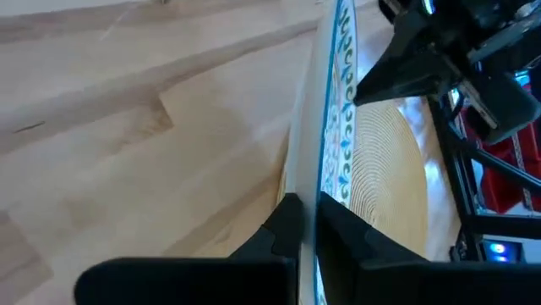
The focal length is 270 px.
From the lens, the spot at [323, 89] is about nine centimetres away.
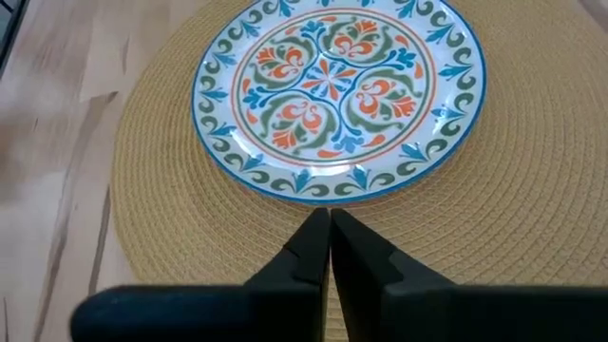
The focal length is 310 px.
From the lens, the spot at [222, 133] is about twenty-two centimetres away.
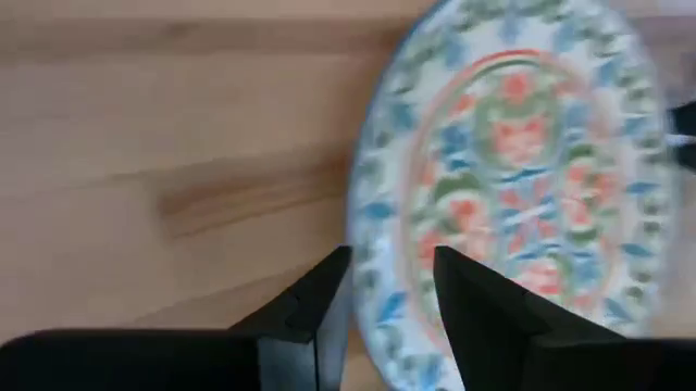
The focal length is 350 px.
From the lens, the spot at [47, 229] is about ten centimetres away.
